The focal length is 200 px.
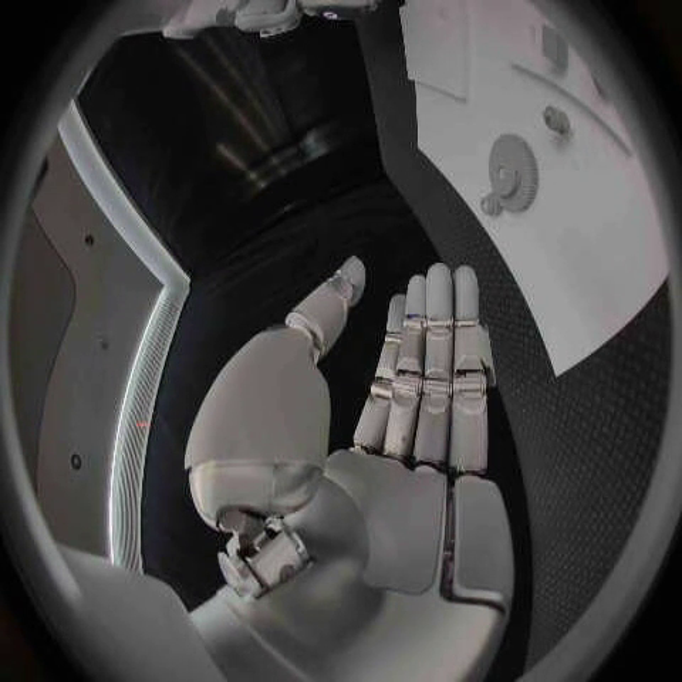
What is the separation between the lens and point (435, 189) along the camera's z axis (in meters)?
0.28

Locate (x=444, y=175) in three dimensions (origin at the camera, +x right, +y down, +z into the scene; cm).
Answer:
(15.4, -20.7, 23.7)

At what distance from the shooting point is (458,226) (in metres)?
0.25

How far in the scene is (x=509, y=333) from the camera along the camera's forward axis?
0.20 metres

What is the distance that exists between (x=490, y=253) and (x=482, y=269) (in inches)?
1.28

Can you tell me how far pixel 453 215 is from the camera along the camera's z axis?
0.25 metres

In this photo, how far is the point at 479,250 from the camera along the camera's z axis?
218 mm

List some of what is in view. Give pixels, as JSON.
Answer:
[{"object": "board", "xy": [569, 269]}, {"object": "gear", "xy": [510, 168]}]

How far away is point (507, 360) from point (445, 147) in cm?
25.6

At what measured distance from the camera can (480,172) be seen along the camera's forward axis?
155 mm

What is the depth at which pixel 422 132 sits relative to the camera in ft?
0.79

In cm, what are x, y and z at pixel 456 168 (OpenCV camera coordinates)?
(15.2, -18.8, 19.7)

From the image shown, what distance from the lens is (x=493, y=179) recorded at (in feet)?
0.43
